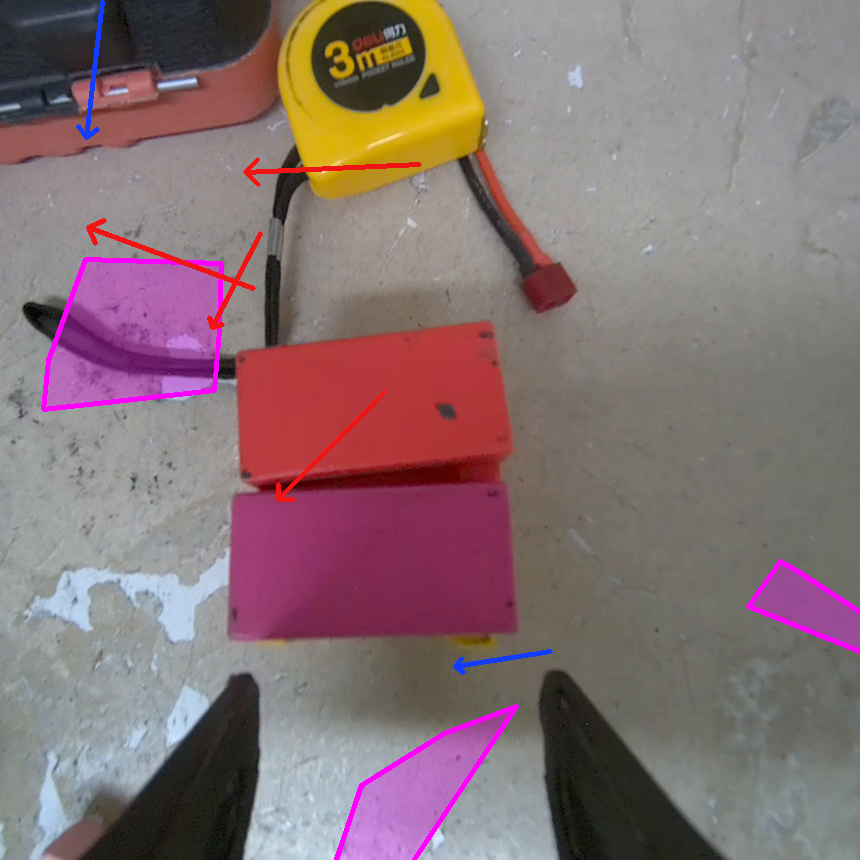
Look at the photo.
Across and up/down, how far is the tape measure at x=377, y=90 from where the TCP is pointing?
Left by 0.004 meters and up by 0.107 meters.
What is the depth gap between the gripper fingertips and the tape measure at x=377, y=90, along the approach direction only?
0.111 meters.
